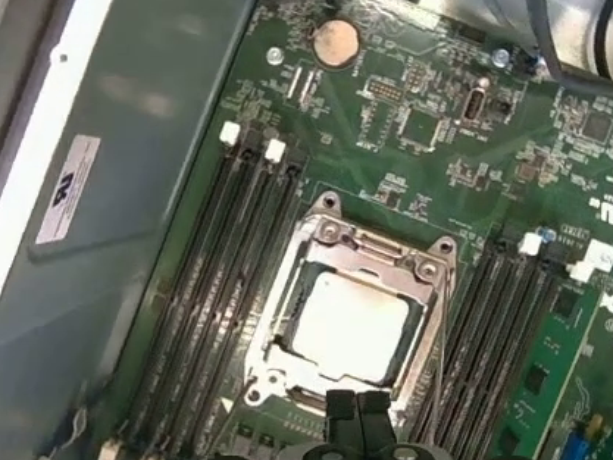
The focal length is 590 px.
| distance from camera to the green circuit board at (444,127) (centimeters) | 26 |
| the surface at (300,141) camera depth (centimeters) | 26 |
| front-most of the cpu cover at (374,252), the surface at (22,269) | surface at (22,269) |
| the round coin battery at (337,43) distance from lens (centimeters) | 25 |
